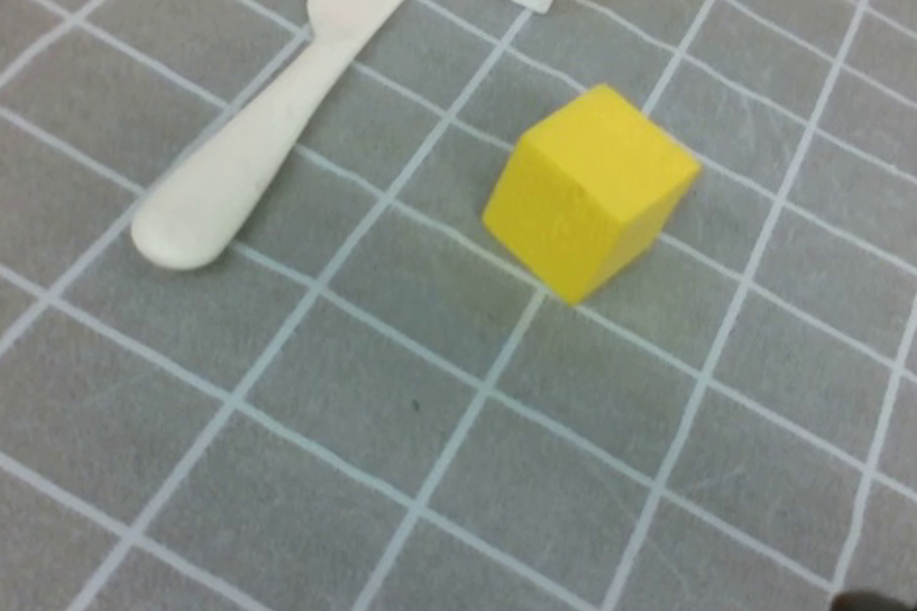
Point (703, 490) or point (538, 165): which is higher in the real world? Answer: Point (538, 165)
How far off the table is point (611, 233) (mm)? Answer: 30 mm
